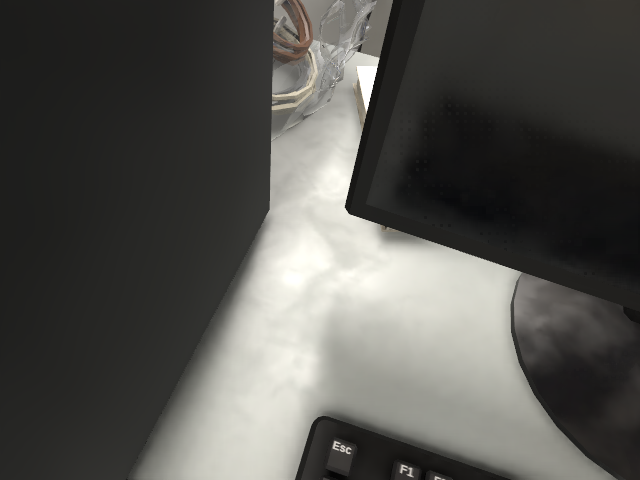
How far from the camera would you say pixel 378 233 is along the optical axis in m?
0.370

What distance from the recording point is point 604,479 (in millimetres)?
282

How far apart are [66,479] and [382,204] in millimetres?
194

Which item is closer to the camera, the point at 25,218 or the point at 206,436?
the point at 25,218

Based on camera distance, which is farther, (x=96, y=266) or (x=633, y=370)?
(x=633, y=370)

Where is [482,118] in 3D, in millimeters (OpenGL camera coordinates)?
(69, 52, -197)

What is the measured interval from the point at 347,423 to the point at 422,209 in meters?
0.132

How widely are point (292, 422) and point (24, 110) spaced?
0.761 feet

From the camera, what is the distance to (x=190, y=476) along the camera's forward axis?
26.0 centimetres

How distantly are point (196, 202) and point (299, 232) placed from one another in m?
0.151

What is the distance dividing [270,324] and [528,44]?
22.5 cm

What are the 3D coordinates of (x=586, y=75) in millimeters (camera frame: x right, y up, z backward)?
(98, 60, -169)

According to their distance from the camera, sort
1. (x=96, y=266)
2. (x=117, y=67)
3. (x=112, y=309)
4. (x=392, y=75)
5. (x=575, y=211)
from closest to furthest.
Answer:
(x=117, y=67) < (x=96, y=266) < (x=112, y=309) < (x=392, y=75) < (x=575, y=211)

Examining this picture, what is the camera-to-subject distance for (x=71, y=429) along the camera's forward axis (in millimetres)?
174

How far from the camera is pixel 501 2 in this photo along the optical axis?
0.525 feet

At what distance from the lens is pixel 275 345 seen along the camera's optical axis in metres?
0.308

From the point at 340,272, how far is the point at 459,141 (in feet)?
0.523

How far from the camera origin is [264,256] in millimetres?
347

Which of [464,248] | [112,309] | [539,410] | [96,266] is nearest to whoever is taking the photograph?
[96,266]

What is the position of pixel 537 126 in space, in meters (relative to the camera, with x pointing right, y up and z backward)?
(0.090, 0.047, -0.192)

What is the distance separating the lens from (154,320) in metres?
0.216

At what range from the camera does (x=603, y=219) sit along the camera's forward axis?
0.713 feet
